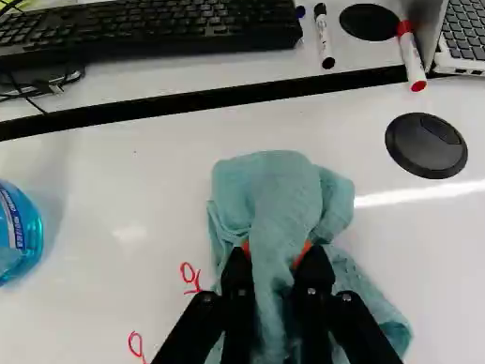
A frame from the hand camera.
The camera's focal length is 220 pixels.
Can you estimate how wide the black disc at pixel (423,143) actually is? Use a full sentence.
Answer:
The true width of the black disc at pixel (423,143) is 9.2 cm.
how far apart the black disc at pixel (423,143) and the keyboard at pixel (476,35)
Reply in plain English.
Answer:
Straight-line distance, the black disc at pixel (423,143) to the keyboard at pixel (476,35): 20.6 cm.
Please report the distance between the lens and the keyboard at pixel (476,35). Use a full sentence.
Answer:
The keyboard at pixel (476,35) is at a depth of 30.0 cm.
